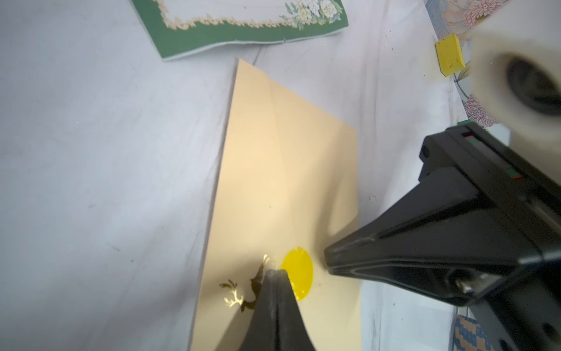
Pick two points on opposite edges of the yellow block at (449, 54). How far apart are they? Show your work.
Real span ≈ 6.8 cm
Edges: (445, 37), (455, 73)
Span in pixels = √((455 − 445)² + (73 − 37)²) = 37 px
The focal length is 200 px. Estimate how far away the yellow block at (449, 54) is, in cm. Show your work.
Depth = focal length × real span / span in pixels = 200 × 6.8 / 37 = 36.8 cm
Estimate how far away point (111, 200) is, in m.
0.07
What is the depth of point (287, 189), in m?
0.11
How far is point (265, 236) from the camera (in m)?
0.10
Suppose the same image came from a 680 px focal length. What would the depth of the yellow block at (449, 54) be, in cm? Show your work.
Depth = focal length × real span / span in pixels = 680 × 6.8 / 37 = 125.0 cm
